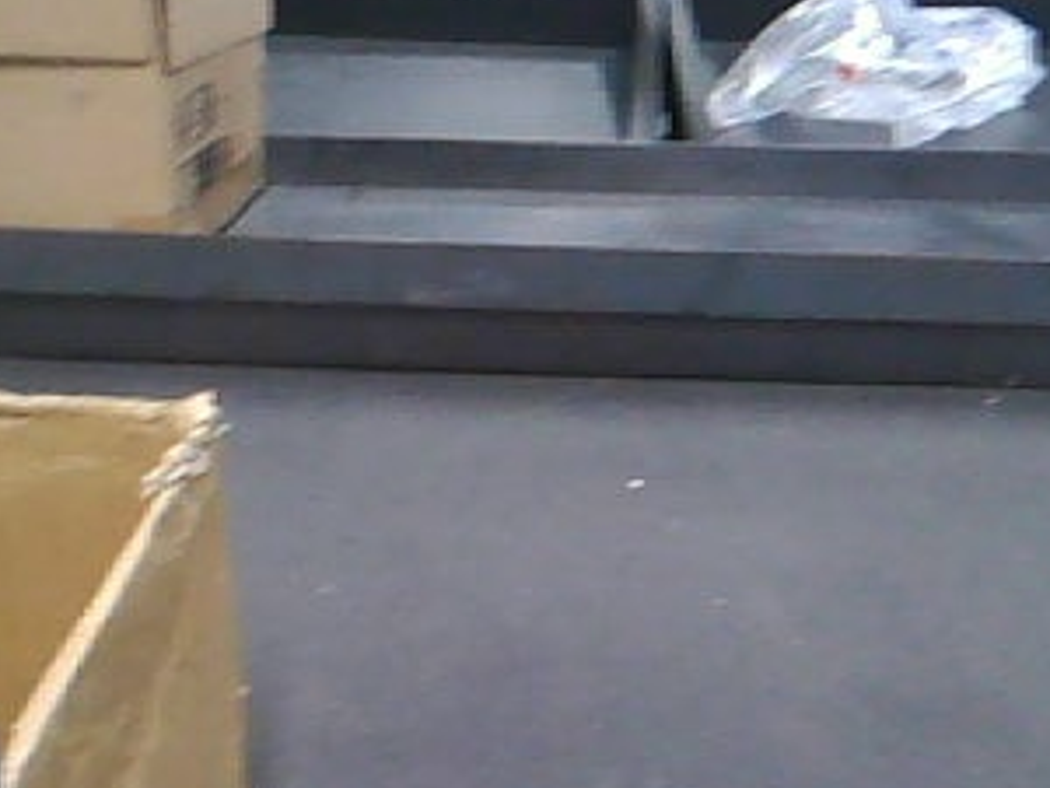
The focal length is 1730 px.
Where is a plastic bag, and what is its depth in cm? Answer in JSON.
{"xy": [862, 54], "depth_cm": 157.9}
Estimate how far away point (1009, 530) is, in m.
0.793
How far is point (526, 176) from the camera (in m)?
1.146
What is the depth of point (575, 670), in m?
0.694
